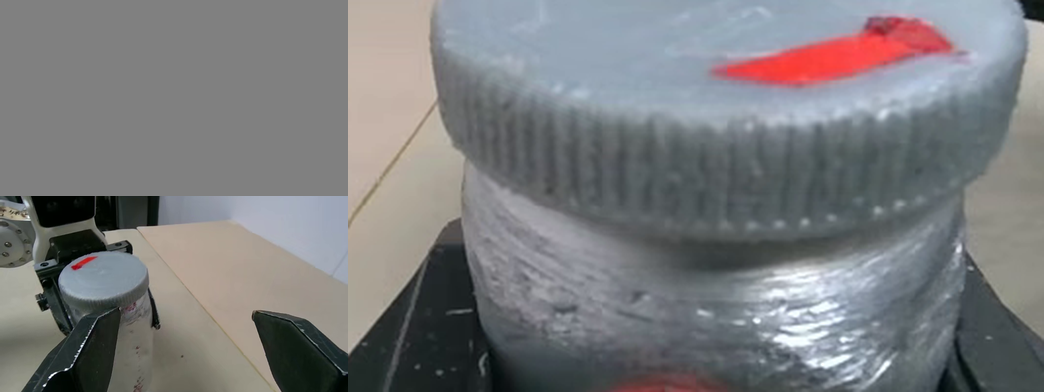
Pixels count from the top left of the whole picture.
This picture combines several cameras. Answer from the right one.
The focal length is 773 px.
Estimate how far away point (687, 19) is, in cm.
6.1
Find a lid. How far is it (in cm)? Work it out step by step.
Position in the image: (730, 67)
Opposite edges: (437, 76), (1017, 76)
Size in the image = 1017 − 437 = 580 px
Real size ≈ 4.3 cm
Depth = focal length × real size / size in the image = 773 × 4.3 / 580 = 5.7 cm
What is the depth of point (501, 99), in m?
0.054
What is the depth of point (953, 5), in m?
0.062
